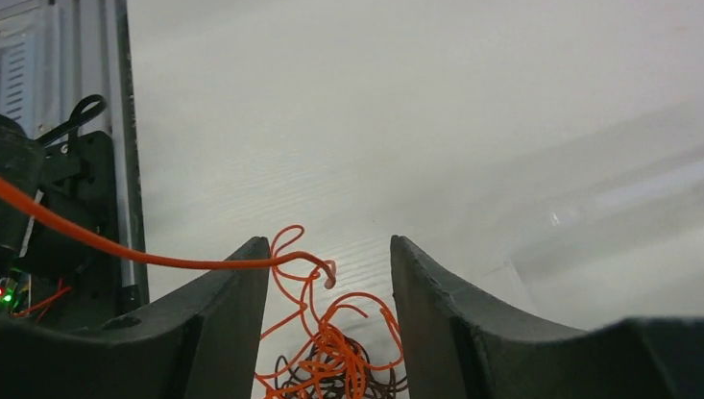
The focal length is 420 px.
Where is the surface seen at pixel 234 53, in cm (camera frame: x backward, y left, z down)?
(-38.6, 11.1, -13.8)

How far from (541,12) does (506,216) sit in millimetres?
192

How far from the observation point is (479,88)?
1.125 ft

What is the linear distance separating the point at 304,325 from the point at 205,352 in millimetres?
226

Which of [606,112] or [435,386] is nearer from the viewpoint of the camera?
[435,386]

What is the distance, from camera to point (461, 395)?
0.068m

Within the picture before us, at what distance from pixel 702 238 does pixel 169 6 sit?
0.496 meters

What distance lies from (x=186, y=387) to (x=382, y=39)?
0.356 meters

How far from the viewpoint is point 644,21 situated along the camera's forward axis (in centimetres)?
34.8

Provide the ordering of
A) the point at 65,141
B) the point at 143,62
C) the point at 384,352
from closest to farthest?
the point at 384,352 < the point at 65,141 < the point at 143,62

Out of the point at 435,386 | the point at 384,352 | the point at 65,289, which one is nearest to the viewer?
the point at 435,386

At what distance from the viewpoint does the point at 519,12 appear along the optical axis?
365 mm

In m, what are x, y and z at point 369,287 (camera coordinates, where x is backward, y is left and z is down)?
(-0.295, -0.012, 0.062)

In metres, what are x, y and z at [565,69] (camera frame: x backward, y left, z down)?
(-0.340, -0.171, -0.105)

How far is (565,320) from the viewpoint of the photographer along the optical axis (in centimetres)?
27.3

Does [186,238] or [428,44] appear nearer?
[186,238]

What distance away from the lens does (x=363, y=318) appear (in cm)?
28.8

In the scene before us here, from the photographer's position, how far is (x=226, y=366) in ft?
0.284

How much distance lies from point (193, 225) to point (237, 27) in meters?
0.201

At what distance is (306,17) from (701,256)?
1.177 feet

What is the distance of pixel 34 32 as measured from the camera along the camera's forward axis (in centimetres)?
42.4

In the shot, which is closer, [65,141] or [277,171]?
[277,171]

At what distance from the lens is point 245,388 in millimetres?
104
